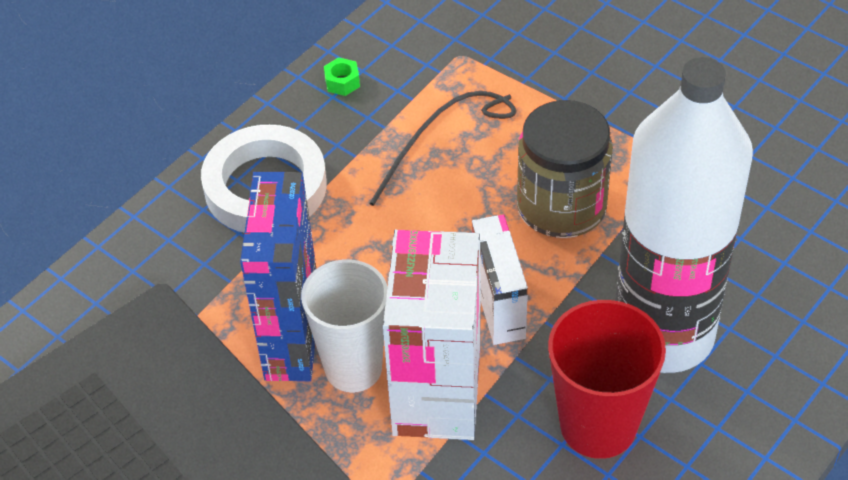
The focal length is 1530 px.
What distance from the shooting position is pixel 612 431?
119.4cm

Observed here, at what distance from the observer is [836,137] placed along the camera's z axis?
4.744ft

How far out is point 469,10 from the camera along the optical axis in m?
1.570

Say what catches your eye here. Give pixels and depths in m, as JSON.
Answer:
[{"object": "bottle", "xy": [684, 213], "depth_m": 1.124}, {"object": "jar", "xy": [564, 168], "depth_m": 1.303}]

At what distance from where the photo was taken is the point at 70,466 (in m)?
1.232

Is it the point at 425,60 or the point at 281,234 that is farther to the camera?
the point at 425,60

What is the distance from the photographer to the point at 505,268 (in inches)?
49.86

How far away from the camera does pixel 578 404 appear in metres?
1.167

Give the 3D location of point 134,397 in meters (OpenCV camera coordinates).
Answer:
(-0.240, 0.131, 1.273)

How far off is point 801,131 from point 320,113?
1.508 feet

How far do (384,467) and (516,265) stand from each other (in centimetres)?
19.8

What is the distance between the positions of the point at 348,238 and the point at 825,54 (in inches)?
20.31

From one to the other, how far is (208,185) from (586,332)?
1.292 feet

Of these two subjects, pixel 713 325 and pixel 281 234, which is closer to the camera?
pixel 281 234

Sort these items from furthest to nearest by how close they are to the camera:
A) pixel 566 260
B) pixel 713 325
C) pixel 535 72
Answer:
1. pixel 535 72
2. pixel 566 260
3. pixel 713 325

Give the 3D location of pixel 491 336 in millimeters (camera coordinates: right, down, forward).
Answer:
(58, 83, 1311)

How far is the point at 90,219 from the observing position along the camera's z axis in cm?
245.7

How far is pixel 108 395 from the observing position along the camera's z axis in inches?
50.15
